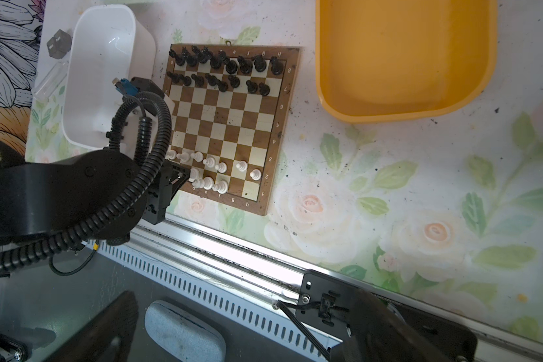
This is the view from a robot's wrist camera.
Operator: Picture the camera frozen in place: which way must the yellow tray at (406, 25) move to reach the horizontal centre of the image?
Robot: left
Operator: Seen in this image, does the gripper lie right or left of the board at (229, 125)?
Robot: right
Operator: Down or up: in the picture, where is the white chessmen at (221, 186) compared with the yellow tray at (406, 25)?
Robot: down
